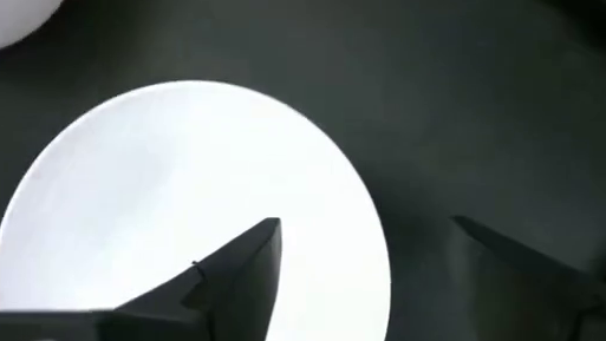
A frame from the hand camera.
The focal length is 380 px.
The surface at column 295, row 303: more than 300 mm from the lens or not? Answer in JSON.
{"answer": false}

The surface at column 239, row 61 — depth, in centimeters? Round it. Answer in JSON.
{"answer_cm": 22}

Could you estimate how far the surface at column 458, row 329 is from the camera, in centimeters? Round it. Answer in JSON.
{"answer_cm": 20}

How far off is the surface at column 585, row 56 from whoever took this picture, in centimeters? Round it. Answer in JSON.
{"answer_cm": 20}

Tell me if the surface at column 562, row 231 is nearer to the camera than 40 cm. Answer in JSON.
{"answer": true}

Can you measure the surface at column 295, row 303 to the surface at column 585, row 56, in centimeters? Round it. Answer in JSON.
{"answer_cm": 20}

